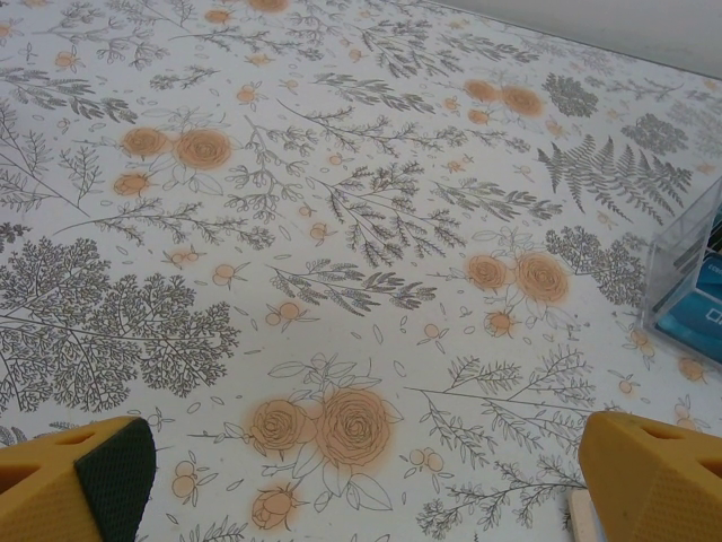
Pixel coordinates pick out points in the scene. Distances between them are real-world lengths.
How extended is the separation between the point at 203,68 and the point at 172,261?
0.607 feet

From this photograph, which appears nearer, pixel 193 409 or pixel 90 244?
pixel 193 409

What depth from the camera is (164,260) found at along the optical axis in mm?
274

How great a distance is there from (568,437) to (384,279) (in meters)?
0.147

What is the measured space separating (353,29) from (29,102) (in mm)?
280

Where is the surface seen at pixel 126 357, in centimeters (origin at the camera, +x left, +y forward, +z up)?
(12.6, 24.2, -4.7)

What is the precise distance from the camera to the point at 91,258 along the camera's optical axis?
0.875 ft

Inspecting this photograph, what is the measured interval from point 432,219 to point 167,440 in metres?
0.222

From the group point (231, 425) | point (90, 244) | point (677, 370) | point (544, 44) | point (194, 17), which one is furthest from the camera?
point (544, 44)

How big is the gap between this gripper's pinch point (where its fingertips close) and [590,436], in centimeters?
4.6

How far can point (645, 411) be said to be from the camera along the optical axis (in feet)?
0.921

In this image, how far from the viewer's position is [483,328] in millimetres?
290

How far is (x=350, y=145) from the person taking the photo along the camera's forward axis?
1.149 feet

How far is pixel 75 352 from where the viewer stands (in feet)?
0.781

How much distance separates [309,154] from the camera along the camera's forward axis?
1.108 feet

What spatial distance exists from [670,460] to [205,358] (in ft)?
0.739

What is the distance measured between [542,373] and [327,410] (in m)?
0.139

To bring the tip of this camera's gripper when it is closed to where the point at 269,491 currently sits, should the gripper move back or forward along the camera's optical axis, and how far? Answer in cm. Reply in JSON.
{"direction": "forward", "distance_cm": 12.9}

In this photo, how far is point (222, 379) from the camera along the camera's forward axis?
0.804ft

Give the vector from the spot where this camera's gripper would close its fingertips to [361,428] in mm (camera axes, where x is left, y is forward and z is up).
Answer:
(-1, 152, -52)

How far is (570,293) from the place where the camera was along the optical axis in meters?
0.317

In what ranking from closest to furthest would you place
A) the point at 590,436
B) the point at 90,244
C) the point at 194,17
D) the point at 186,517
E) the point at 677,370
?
the point at 590,436 < the point at 186,517 < the point at 90,244 < the point at 677,370 < the point at 194,17

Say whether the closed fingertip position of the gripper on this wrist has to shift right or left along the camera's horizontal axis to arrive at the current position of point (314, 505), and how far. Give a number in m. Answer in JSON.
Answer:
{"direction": "left", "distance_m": 0.023}

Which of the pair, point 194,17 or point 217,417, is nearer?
point 217,417

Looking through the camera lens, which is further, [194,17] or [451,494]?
[194,17]

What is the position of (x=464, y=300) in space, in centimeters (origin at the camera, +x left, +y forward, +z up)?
(-7.2, 29.8, -2.0)

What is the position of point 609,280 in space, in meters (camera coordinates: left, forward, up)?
(-0.189, 0.329, -0.007)
